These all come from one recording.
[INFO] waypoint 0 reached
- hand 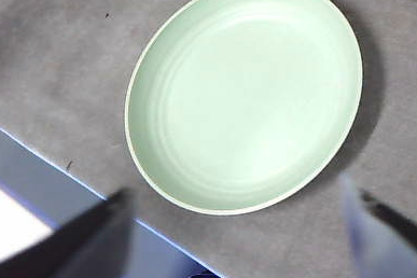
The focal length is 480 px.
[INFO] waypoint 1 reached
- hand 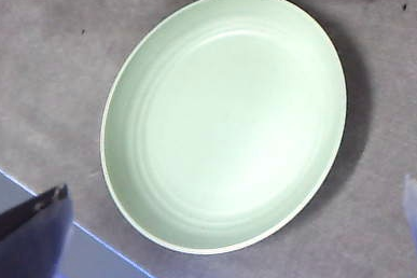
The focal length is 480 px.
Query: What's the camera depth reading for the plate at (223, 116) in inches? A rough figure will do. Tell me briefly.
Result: It's roughly 15 inches from the lens.
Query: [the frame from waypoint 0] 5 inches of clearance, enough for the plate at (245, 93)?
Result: No.
